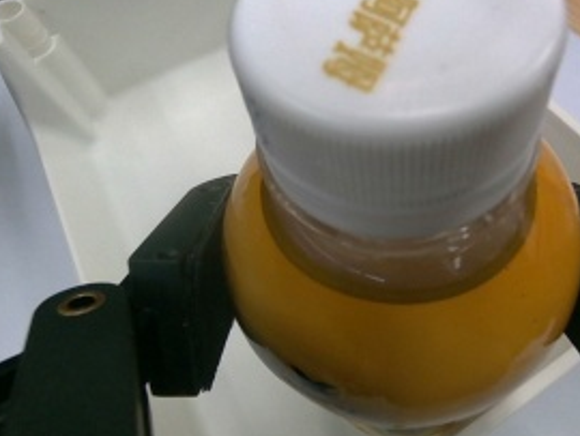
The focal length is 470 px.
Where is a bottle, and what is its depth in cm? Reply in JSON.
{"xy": [404, 243], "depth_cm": 6.0}
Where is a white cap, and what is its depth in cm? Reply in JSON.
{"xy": [398, 28], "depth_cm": 4.9}
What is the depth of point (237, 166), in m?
0.284
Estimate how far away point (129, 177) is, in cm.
28.0
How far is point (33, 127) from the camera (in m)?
0.262
